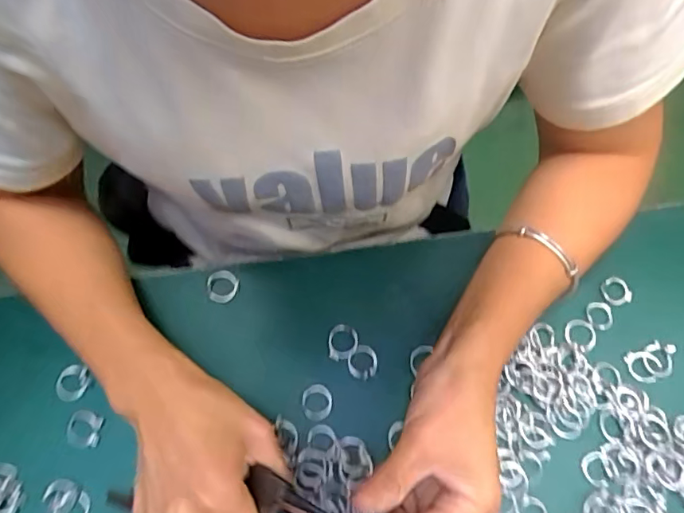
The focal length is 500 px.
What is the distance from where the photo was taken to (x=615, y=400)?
356mm

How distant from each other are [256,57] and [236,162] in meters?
0.058

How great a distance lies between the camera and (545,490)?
1.120 feet

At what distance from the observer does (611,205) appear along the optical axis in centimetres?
33.4

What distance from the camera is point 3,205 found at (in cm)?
32.8

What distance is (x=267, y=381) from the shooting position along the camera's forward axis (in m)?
0.380

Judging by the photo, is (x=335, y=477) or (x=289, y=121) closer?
(x=289, y=121)

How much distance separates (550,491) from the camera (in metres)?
0.341

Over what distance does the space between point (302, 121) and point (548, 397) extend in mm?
254

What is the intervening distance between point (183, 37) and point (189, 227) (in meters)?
0.255

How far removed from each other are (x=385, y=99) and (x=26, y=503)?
0.360 m

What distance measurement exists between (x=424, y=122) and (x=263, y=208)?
0.362 ft

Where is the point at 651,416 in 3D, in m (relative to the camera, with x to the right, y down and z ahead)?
(0.218, 0.112, 0.354)

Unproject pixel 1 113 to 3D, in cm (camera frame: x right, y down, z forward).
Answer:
(-18.5, -7.8, 27.3)

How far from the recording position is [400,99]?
254 millimetres

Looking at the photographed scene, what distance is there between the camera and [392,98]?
25.4 centimetres

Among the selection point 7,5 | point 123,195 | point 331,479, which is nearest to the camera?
point 7,5

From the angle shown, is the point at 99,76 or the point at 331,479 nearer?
the point at 99,76

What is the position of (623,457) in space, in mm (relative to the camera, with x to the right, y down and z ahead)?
(194, 139, 346)

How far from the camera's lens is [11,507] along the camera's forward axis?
346 millimetres

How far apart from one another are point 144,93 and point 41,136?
9.2 centimetres

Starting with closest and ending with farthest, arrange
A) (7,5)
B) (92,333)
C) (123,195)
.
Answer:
(7,5), (92,333), (123,195)

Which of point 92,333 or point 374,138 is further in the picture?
point 92,333
